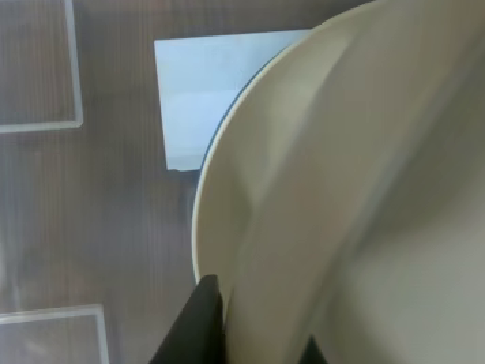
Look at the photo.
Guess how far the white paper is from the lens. 24.5 cm.
